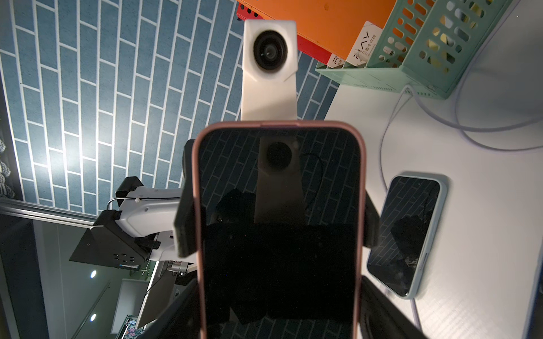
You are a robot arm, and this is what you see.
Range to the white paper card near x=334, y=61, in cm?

Around 40.6 centimeters.

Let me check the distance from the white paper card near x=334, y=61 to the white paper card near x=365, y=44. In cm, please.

Around 8.5 centimeters.

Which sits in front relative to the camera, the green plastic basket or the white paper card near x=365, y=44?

The green plastic basket.

